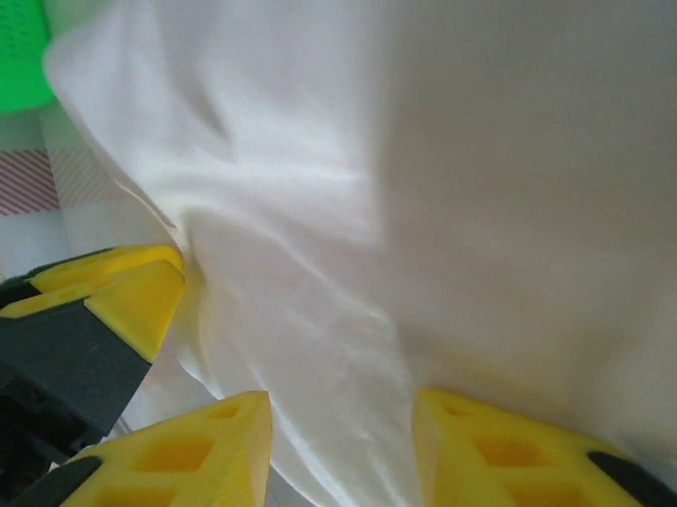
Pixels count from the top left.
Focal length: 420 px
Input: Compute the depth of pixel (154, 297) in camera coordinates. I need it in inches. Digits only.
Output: 6.6
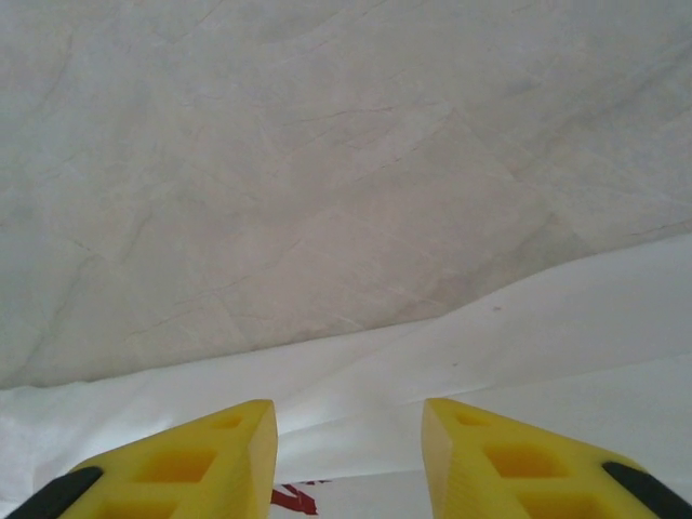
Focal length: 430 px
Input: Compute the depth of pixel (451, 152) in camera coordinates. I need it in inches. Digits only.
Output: 7.0
